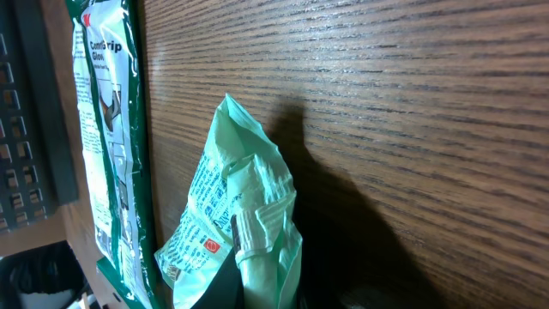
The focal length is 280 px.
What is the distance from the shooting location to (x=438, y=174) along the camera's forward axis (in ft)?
0.207

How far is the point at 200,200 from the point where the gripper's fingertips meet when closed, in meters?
0.032

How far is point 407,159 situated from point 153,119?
6.00 inches

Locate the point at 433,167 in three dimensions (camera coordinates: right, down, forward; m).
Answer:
(0.037, 0.003, 0.064)

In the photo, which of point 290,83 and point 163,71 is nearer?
point 290,83

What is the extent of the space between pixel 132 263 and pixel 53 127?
1.011 feet

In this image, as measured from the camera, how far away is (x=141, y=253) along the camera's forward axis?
0.660 feet

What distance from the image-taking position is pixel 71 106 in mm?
357

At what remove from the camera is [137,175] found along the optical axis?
0.609 ft

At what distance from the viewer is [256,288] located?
68mm

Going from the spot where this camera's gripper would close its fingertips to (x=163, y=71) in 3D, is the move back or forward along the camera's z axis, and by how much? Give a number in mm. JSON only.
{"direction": "forward", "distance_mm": 57}

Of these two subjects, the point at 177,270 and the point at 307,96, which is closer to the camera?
the point at 307,96

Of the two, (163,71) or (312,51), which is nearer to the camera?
(312,51)

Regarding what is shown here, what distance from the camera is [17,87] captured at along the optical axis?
37.4 cm

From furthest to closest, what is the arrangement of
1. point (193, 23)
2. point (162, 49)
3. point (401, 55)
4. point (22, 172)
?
point (22, 172)
point (162, 49)
point (193, 23)
point (401, 55)

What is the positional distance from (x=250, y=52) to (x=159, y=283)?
194mm

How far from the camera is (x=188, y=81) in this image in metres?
0.135

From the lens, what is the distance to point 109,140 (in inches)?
8.19

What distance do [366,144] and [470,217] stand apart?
0.092 ft

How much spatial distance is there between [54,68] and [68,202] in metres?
0.207

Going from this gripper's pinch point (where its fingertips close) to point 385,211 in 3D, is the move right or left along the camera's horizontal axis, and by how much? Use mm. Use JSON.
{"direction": "right", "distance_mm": 31}

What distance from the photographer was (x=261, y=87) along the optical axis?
0.325 ft

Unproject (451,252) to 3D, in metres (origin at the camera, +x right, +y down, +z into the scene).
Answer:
(0.042, 0.023, 0.064)

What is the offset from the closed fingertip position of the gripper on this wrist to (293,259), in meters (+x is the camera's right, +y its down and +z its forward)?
(0.006, -0.008, -0.024)

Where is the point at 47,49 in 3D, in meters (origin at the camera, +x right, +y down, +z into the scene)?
(-0.315, -0.147, 0.387)

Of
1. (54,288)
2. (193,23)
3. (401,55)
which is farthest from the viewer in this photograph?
(54,288)

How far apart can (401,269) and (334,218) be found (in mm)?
23
